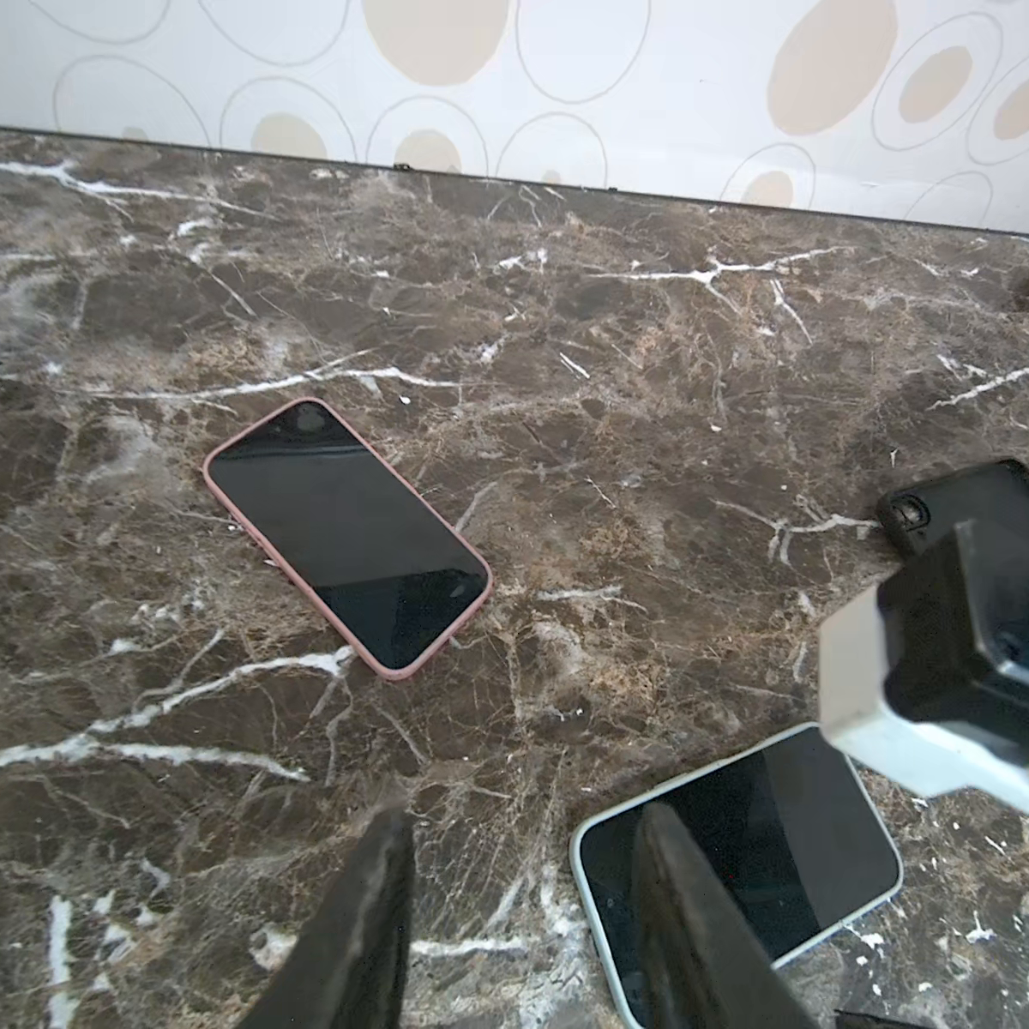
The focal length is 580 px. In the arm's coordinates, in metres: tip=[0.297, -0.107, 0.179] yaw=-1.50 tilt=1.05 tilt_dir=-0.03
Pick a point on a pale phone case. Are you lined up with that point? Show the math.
Pale phone case: at (388, 673)
Going straight down, the gripper lands at: (441, 889)
Error right in the image: about -0.030 m
Error up in the image: about 0.079 m
Image right, in the arm's axes = (cos(yaw), sin(yaw)) = (cos(-1.50), sin(-1.50)) = (0.071, -0.997)
Image up, in the arm's axes = (-sin(yaw), cos(yaw)) = (0.997, 0.071)
Move = error right * image right + error up * image up = -0.030 * (0.071, -0.997) + 0.079 * (0.997, 0.071) = (0.077, 0.036) m
New position = tip + move = (0.297, -0.107) + (0.077, 0.036) = (0.374, -0.071) m
Length of the move = sqrt(0.077^2 + 0.036^2) = 0.085 m
Lined up (within 0.02 m)? 0.085 >= 0.02, so no
